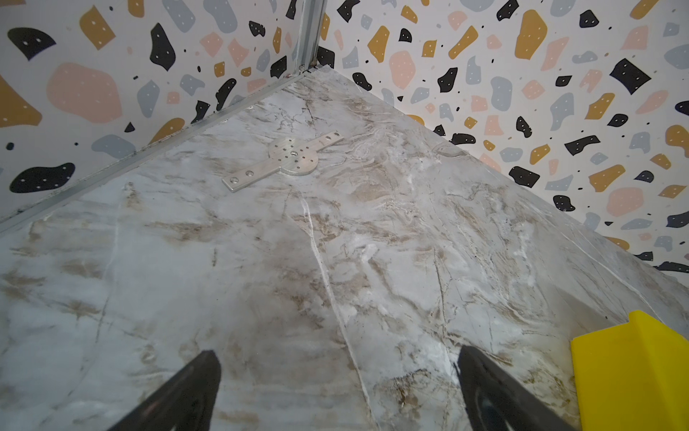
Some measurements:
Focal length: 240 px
How far forward along the gripper's pointing direction does the flat silver metal plate at <286, 160> sit relative to the gripper's fingertips? Report lengths in m. Answer in a sentence. I'd say 0.254 m.
From the wrist camera's point of view, how high or low is the flat silver metal plate at <286, 160> relative to the gripper's aim? Report lengths in m. Answer in a sentence. You need 0.020 m up.
Sideways, where's the flat silver metal plate at <286, 160> compared to the fingertips? Report lengths in m. Tell me briefly. Should be 0.065 m to the left.
